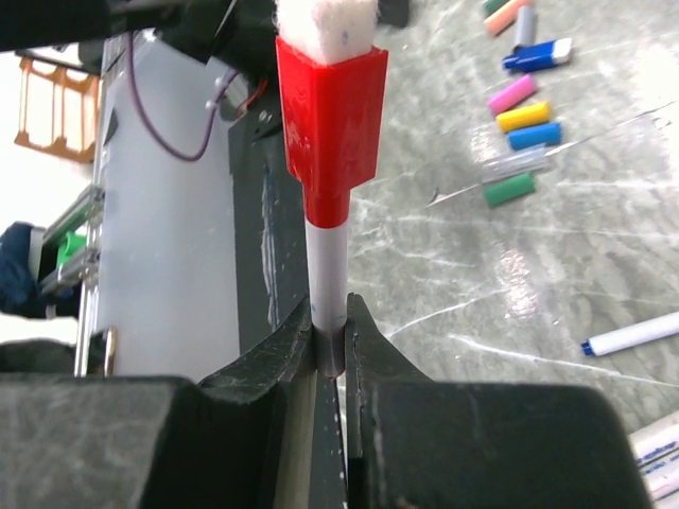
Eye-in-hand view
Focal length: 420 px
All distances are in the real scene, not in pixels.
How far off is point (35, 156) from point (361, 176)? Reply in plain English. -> Straight line: 250.1 cm.
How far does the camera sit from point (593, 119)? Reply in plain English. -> Estimated at 24.9 cm.
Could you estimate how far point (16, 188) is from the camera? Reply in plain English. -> Somewhere near 192.5 cm.
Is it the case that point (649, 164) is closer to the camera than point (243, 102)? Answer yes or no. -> yes
